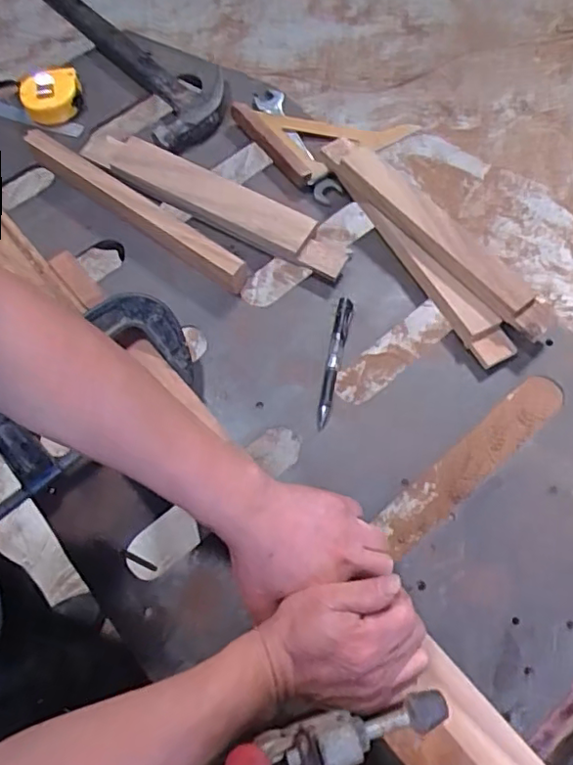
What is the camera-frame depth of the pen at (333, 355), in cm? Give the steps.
Edges: (347, 297), (317, 429)
True span across the line of sight ≈ 13.3 cm
Span in pixels = sqrt((347 - 317)^2 + (429 - 297)^2) = 135 px
Focal length ≈ 600 px
Depth = focal length * true span / span in pixels = 600 * 13.3 / 135 = 59.1 cm
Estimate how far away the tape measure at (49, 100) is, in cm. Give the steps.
Edges: (17, 96), (81, 96)
True span across the line of sight ≈ 7.6 cm
Span in pixels = 81 - 17 = 64 px
Depth = focal length * true span / span in pixels = 600 * 7.6 / 64 = 71.2 cm
